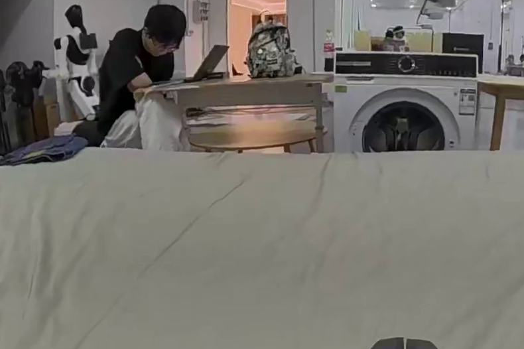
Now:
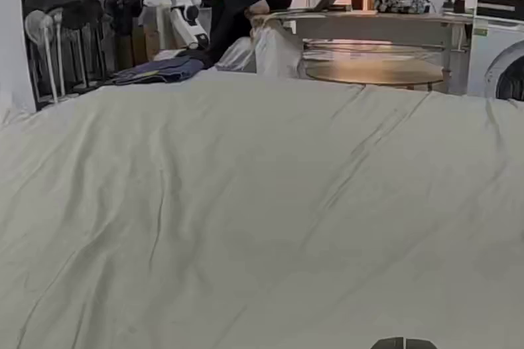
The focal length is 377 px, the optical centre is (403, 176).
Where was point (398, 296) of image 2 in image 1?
[186, 330]
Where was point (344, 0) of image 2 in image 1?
[223, 67]
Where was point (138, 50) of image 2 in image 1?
[39, 122]
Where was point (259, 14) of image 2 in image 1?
[140, 88]
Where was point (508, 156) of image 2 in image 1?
[321, 208]
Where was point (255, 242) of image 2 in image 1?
[95, 296]
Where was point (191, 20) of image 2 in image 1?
[88, 90]
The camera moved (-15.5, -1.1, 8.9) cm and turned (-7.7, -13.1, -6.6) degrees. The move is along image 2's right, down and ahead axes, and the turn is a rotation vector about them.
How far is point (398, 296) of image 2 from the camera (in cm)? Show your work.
Same point in image 1: (186, 330)
Lens distortion: too large to triangulate
Estimated depth: about 30.8 cm
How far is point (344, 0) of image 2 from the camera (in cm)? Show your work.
Same point in image 1: (223, 67)
Lens distortion: too large to triangulate
Estimated depth: about 185.4 cm
